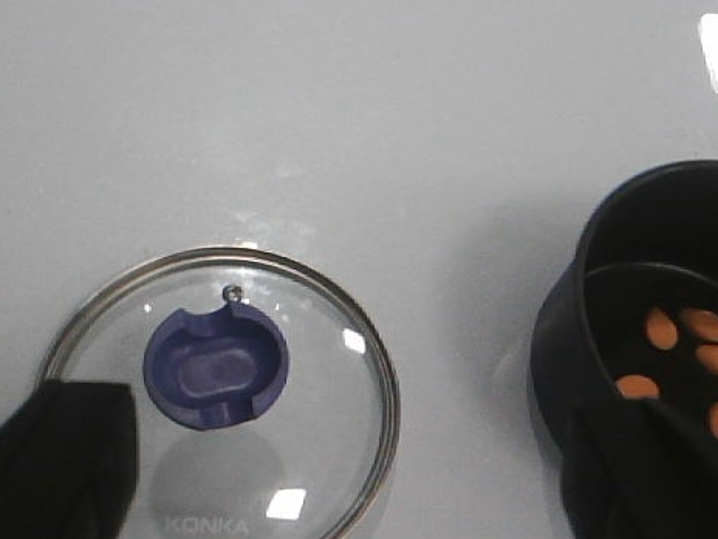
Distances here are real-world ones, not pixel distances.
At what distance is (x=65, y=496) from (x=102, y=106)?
406mm

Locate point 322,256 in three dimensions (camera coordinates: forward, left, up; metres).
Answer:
(0.423, 0.020, 0.007)

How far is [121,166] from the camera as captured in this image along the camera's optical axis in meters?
0.435

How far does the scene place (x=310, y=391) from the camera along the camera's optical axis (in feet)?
1.262

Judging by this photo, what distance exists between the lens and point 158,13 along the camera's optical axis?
1.630 ft

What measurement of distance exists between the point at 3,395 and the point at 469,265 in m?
0.248

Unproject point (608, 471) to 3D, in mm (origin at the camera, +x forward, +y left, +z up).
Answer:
(95, -31, -25)

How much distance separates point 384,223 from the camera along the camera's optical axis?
0.438 m

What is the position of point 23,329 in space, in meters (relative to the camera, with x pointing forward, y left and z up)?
(0.381, 0.167, -0.030)

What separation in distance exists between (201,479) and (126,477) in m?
0.263

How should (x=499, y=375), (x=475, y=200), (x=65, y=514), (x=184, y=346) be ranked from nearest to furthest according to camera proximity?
(x=65, y=514) → (x=184, y=346) → (x=499, y=375) → (x=475, y=200)

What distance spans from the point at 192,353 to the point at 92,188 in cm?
14.3

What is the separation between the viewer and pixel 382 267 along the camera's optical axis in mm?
424

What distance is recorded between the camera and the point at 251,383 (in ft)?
1.087

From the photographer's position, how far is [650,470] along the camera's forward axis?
9.4cm

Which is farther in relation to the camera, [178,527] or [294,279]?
[294,279]

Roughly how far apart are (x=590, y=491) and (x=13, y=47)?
46.8 cm

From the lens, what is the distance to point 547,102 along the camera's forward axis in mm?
498

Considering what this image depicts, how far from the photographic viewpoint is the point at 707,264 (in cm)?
43.2

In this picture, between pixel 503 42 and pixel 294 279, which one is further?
pixel 503 42

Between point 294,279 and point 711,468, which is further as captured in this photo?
point 294,279

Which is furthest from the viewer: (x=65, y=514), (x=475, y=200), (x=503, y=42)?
(x=503, y=42)

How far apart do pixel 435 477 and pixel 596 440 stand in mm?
281
